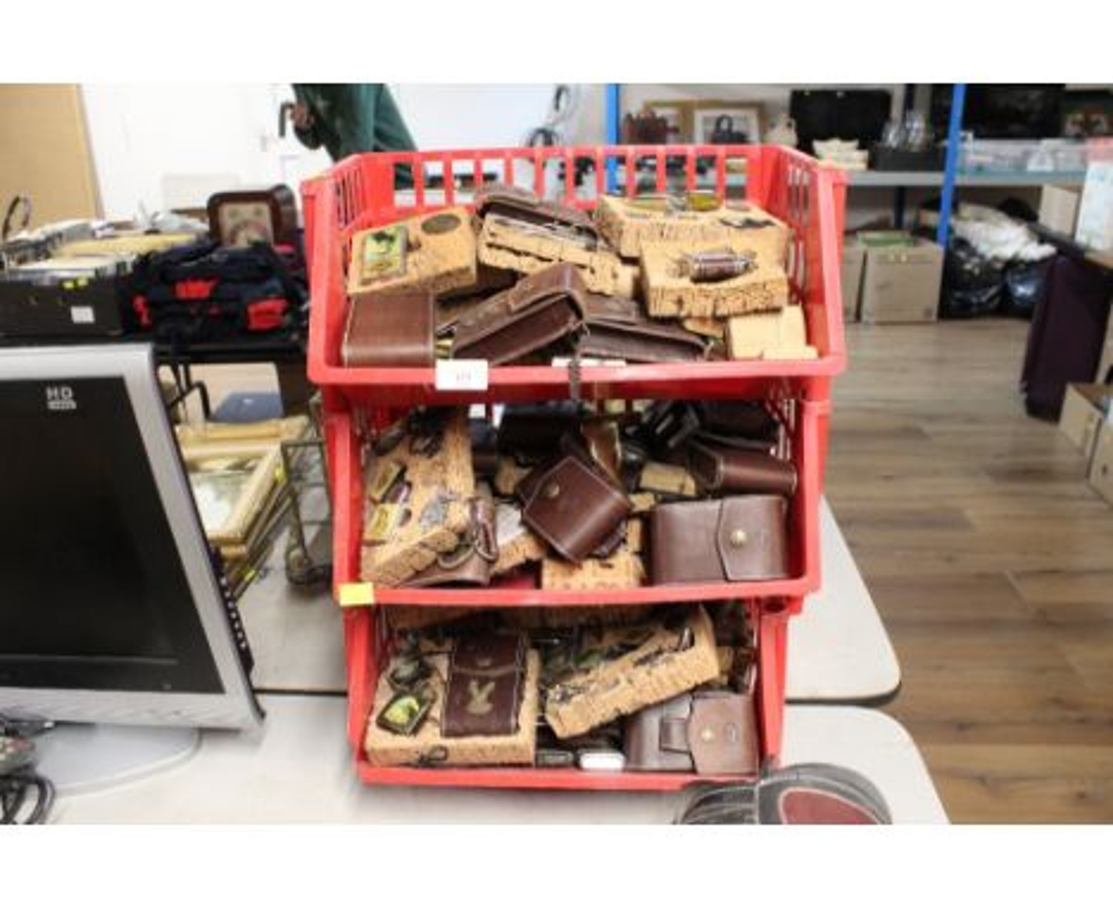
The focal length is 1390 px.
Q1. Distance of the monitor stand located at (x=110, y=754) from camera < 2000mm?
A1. yep

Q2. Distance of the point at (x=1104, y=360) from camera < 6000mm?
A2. yep

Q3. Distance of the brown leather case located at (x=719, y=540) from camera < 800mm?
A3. nope

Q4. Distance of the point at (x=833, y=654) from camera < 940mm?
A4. nope

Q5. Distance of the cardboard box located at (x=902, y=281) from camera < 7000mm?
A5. yep

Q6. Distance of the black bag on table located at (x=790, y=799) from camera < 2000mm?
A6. yep

